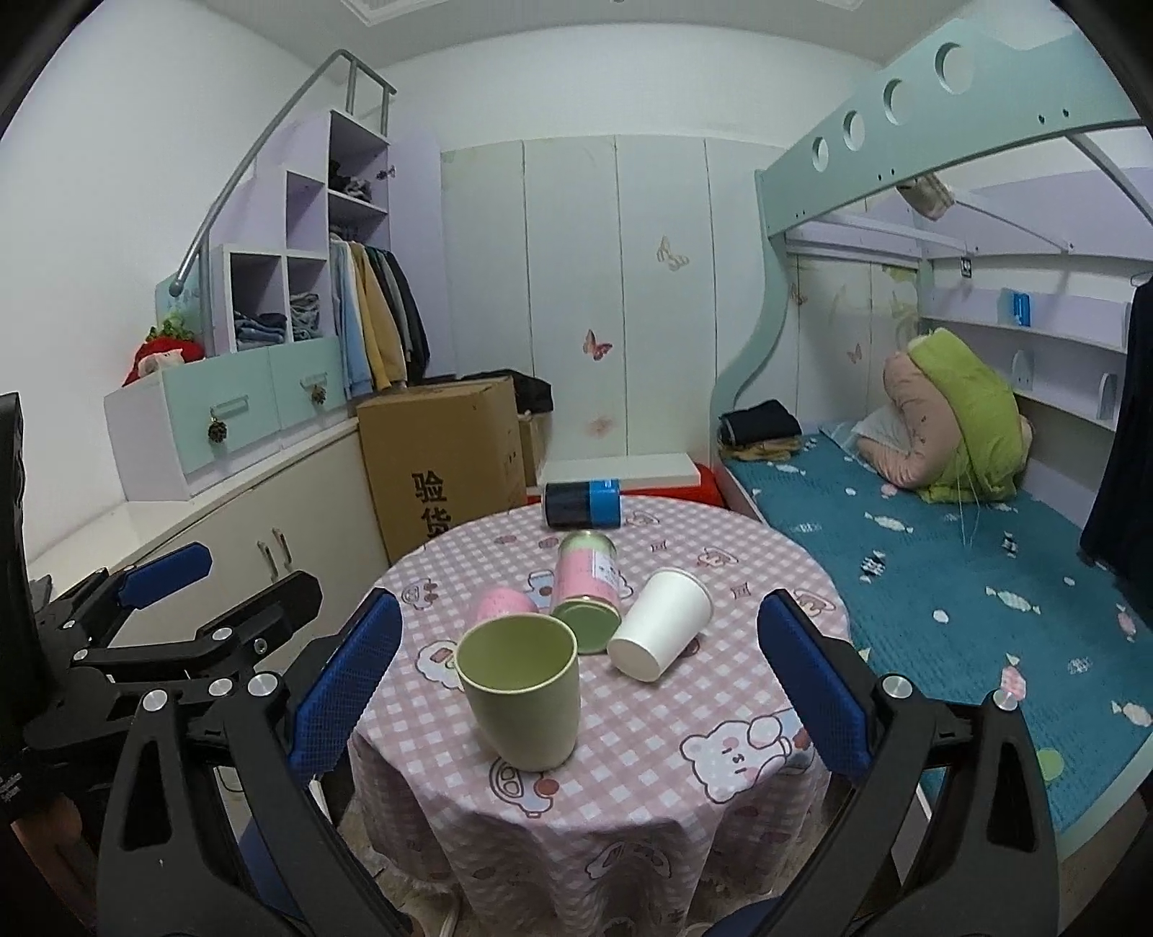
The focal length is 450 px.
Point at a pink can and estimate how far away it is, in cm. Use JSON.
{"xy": [588, 588], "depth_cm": 39.0}
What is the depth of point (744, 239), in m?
1.648
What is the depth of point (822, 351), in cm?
176.4
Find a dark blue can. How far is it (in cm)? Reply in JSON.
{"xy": [581, 502], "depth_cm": 62.8}
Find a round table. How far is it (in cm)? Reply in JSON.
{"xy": [648, 757], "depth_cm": 27.5}
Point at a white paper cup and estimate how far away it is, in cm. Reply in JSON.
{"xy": [661, 625], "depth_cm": 34.9}
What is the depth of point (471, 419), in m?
1.225
